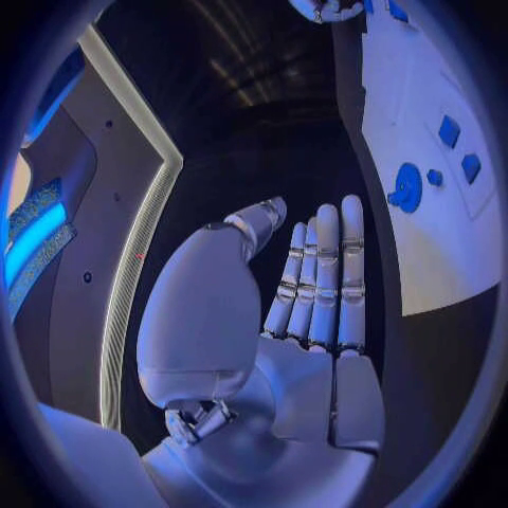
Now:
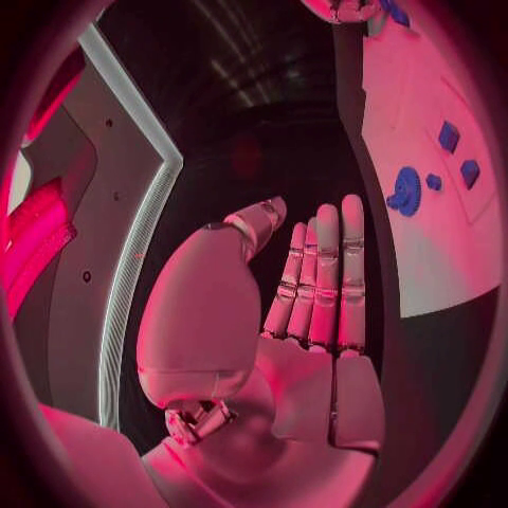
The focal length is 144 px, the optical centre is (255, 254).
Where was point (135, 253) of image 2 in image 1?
[136, 254]
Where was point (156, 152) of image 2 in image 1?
[156, 153]
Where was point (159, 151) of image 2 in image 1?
[159, 151]
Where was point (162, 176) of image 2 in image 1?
[162, 176]
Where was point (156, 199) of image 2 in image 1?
[156, 199]
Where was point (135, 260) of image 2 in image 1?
[137, 260]
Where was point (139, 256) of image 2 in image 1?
[140, 256]
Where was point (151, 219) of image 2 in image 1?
[152, 220]
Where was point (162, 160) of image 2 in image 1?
[162, 160]
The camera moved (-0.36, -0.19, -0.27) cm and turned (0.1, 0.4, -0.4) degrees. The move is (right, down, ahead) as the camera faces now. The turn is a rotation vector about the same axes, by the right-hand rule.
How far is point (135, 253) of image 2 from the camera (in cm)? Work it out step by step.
In image 1: (136, 254)
Lens distortion: too large to triangulate
Depth by eye ~ 113.8 cm
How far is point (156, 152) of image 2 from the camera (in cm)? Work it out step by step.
In image 1: (156, 153)
Lens distortion: too large to triangulate
Depth by eye ~ 128.3 cm
